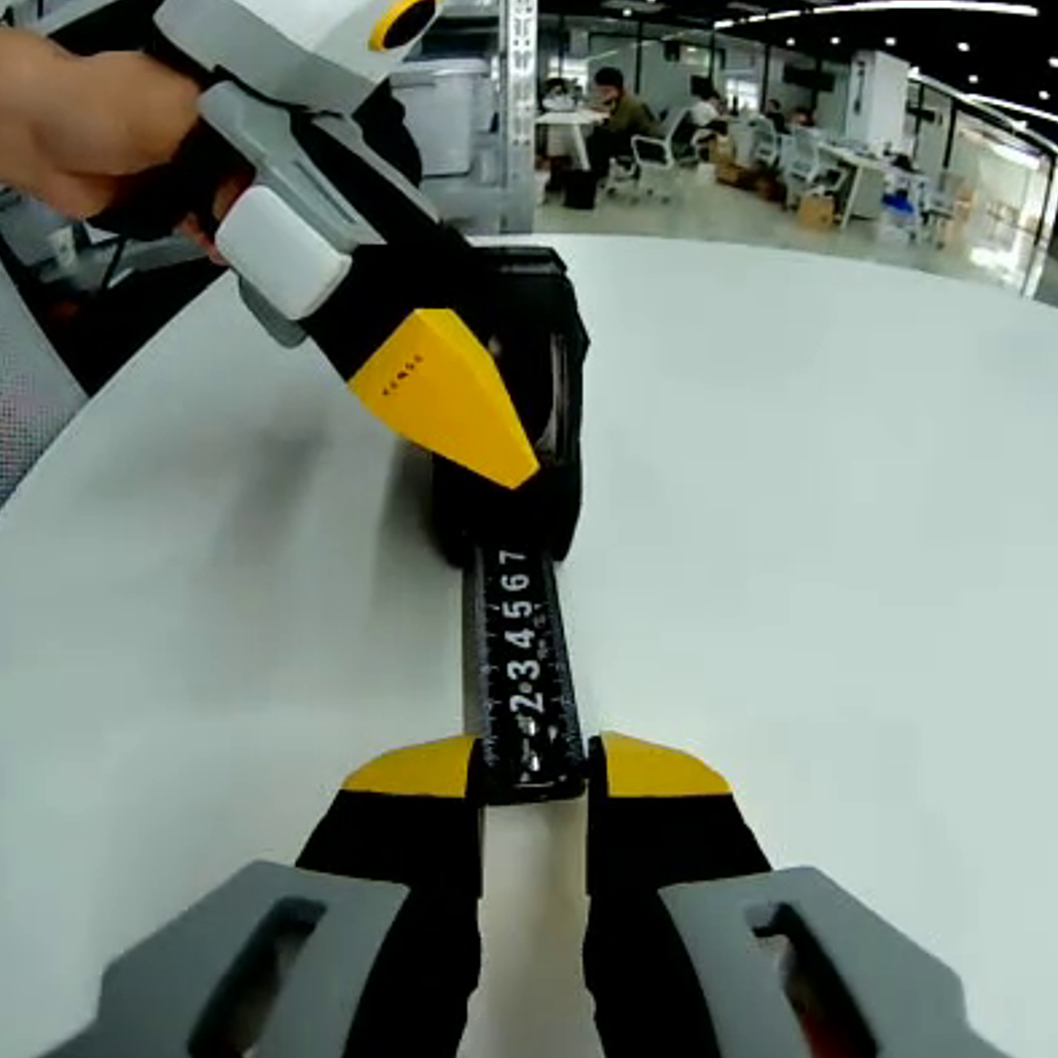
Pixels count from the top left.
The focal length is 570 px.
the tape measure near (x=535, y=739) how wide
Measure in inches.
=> 0.8 inches
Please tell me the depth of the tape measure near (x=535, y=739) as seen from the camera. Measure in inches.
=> 4.5 inches
